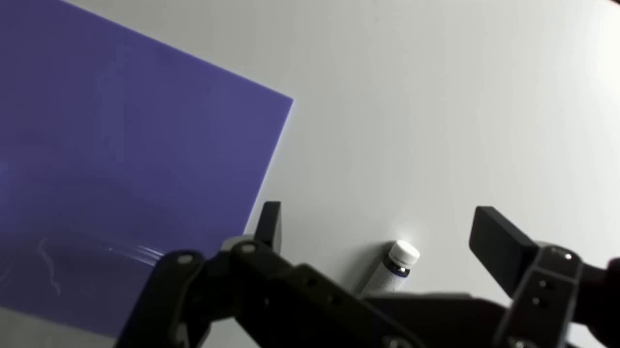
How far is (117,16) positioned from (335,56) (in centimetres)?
14.7

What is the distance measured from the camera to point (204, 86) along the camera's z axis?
0.832ft

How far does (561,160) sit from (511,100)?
0.229 feet

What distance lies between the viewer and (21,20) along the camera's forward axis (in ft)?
0.765

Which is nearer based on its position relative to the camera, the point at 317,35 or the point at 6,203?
the point at 317,35

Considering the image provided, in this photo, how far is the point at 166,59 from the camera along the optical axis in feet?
0.808

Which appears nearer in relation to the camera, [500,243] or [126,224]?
[500,243]

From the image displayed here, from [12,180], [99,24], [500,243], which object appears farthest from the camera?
[12,180]

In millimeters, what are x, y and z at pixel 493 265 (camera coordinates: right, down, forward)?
(72, 36, 142)

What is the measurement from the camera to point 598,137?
0.283 m

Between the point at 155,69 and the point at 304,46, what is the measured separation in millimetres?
105

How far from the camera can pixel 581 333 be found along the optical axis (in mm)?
361

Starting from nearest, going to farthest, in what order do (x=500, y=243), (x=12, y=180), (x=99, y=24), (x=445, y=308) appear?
(x=445, y=308)
(x=500, y=243)
(x=99, y=24)
(x=12, y=180)

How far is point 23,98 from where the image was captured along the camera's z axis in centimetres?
24.9

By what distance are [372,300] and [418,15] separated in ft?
0.712

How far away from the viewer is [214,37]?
0.799 feet

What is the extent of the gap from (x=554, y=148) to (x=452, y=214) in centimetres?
9.4

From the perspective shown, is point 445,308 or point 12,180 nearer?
point 445,308

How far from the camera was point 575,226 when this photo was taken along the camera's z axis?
30.8cm

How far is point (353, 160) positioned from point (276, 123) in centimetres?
6.6

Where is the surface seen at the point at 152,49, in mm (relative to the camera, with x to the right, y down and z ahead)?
(-109, -87, 244)

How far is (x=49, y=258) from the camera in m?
0.291

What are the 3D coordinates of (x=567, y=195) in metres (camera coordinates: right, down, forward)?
(0.214, 0.017, 0.298)
